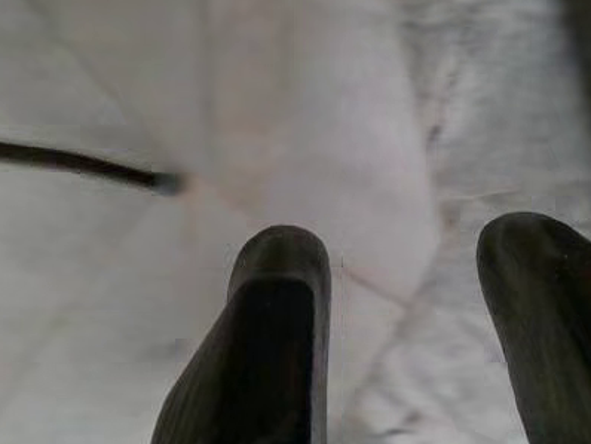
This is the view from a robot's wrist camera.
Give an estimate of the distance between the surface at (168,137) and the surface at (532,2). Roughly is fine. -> Approximately 52 cm.
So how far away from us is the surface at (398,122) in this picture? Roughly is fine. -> Approximately 75 cm.
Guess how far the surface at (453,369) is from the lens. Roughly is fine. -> Approximately 66 cm.
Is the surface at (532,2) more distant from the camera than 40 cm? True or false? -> True.
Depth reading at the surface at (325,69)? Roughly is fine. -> Approximately 78 cm.
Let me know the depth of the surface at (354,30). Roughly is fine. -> Approximately 79 cm.
